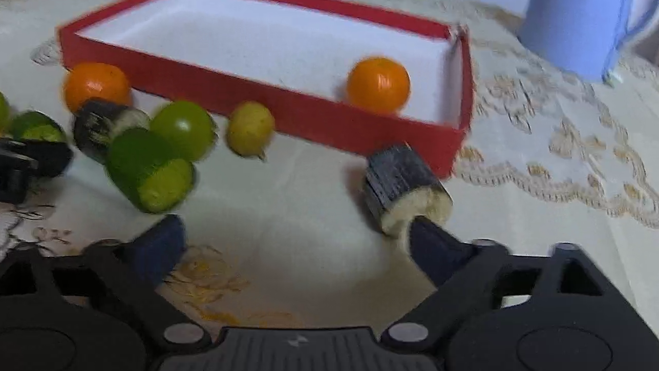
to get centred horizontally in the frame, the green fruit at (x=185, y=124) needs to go right.
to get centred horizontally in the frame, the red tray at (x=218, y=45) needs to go right.
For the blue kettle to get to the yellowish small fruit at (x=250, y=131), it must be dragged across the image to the left.
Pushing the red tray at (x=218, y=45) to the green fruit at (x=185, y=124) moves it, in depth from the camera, closer
